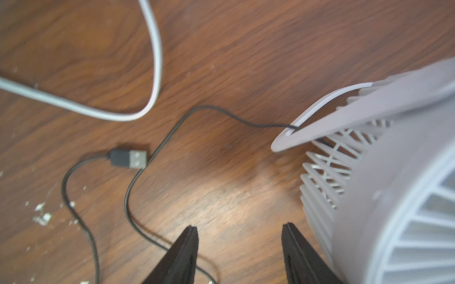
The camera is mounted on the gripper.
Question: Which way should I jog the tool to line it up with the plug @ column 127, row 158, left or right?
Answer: left

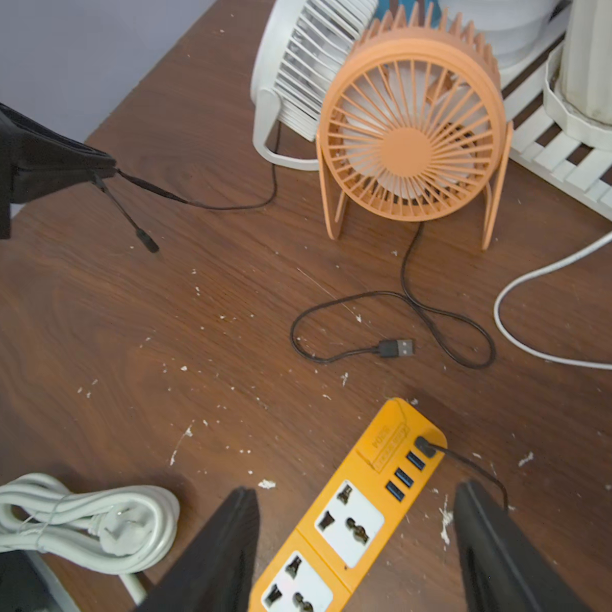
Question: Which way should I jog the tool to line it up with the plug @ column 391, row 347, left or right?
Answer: right

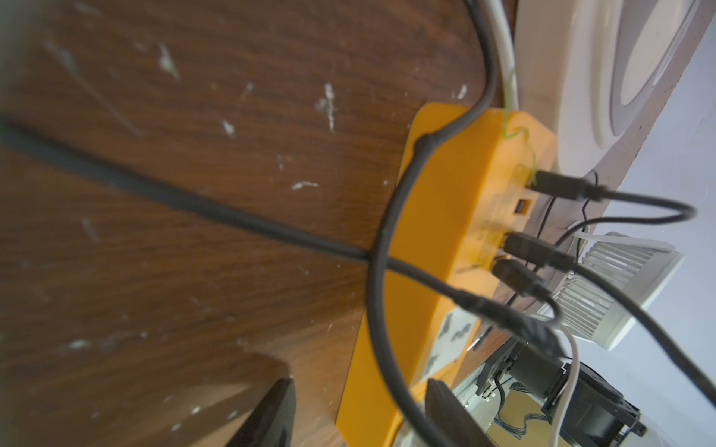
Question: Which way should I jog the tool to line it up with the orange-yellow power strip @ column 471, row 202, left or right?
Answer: right

